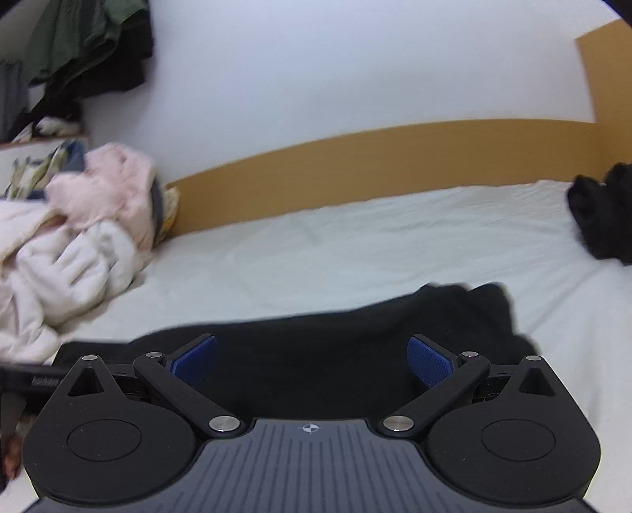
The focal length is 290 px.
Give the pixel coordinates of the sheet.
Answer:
(355,245)

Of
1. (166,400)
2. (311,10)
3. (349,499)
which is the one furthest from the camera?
(311,10)

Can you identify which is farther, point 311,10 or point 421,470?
point 311,10

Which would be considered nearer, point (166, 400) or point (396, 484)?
point (396, 484)

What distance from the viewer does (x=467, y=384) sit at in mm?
71

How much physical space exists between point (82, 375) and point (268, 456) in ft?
0.217

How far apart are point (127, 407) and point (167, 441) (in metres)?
0.017

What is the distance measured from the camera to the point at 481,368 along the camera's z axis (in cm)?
7.9

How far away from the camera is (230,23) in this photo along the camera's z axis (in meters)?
0.548

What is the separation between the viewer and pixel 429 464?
4.2 centimetres

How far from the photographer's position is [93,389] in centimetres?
6.7

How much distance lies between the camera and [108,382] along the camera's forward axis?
0.203 ft

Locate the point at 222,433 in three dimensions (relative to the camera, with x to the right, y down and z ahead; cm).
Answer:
(-2.0, 3.4, 5.2)

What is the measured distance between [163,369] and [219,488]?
0.052 m

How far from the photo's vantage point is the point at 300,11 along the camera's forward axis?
0.519 m

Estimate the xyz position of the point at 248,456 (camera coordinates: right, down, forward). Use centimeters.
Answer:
(-1.3, 3.4, 4.5)

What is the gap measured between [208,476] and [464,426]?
0.165ft

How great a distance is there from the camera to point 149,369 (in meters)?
0.075
